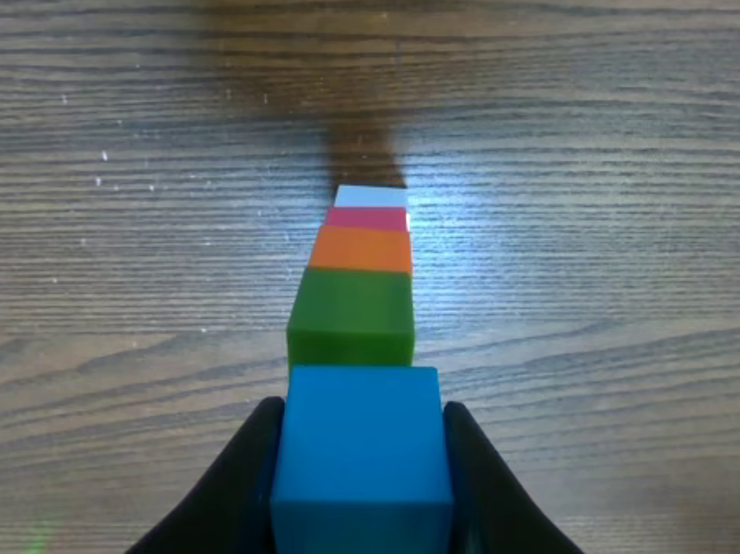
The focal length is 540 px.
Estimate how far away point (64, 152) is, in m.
0.199
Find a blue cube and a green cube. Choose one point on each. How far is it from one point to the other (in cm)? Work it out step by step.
Blue cube: pixel (362, 485), depth ≈ 7.4 cm
Green cube: pixel (351, 326), depth ≈ 10.7 cm
Offset in the image plane ≈ 1.8 cm
Depth offset = 10.7 - 7.4 = 3.3 cm
Distance = √(offset in the image plane² + depth offset²) = √(1.8² + 3.3²) = 3.8 cm
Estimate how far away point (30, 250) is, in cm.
21.7
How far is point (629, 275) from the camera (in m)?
0.212
